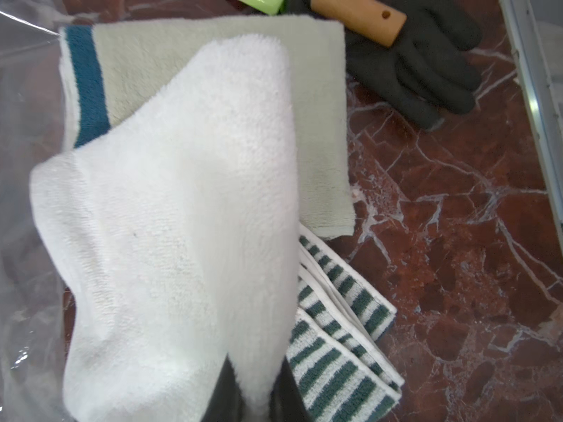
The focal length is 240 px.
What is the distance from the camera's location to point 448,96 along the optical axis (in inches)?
8.69

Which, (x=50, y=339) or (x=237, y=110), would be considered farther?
(x=50, y=339)

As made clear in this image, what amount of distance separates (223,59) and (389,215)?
0.197 m

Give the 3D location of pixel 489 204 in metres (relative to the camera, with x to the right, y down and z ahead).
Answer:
(0.191, -0.006, 0.242)

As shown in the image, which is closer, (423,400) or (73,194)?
(73,194)

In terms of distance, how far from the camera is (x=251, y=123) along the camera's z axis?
3.30 inches

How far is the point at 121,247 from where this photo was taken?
14.2 cm

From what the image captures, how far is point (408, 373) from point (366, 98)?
9.52 inches

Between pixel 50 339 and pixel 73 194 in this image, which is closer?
pixel 73 194

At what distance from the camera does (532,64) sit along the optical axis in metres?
0.256

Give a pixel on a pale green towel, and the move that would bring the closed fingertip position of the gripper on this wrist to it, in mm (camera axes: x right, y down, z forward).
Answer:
(319, 109), offset (38, -123, 90)

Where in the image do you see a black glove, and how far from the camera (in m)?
[428, 72], 0.218 m

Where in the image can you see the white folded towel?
(180, 219)

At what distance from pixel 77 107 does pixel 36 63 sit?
0.435 ft

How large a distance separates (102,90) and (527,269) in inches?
15.17

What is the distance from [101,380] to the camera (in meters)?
0.133

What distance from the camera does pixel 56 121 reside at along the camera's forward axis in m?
0.213

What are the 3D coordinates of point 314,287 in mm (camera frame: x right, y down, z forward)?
(25, 57, 192)

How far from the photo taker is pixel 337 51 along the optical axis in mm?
187

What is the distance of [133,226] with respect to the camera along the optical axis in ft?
0.457
